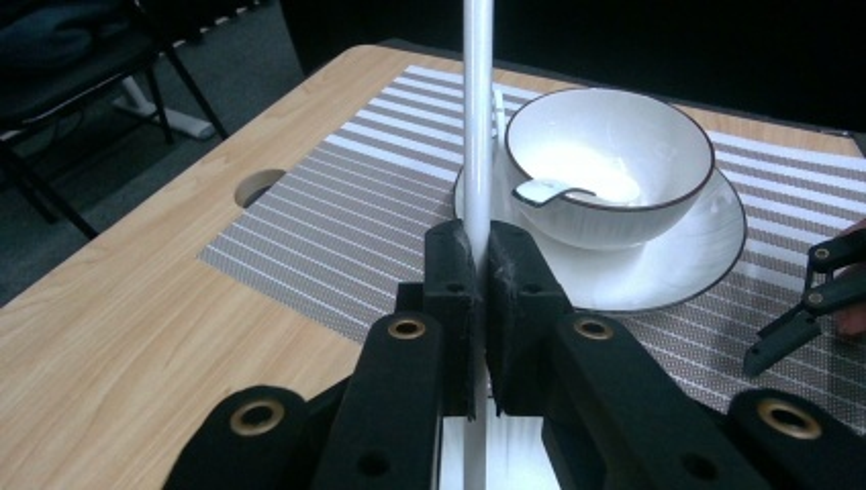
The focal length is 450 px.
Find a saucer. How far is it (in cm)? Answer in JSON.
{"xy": [650, 276], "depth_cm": 26.9}
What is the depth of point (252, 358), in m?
0.264
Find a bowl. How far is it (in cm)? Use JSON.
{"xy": [609, 150], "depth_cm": 29.3}
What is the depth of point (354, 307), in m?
0.282
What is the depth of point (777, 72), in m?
1.108
